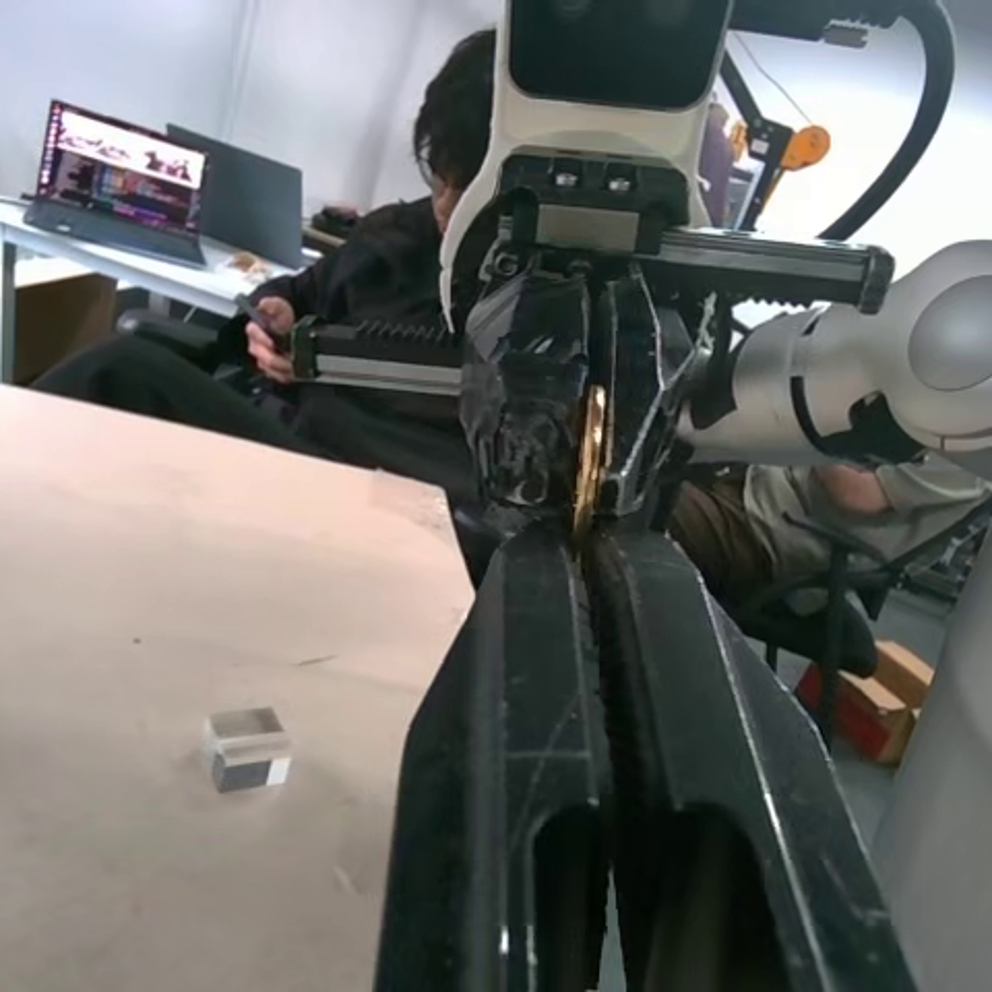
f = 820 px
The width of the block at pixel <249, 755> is 3.1cm.
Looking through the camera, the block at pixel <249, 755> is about 32.9cm away.
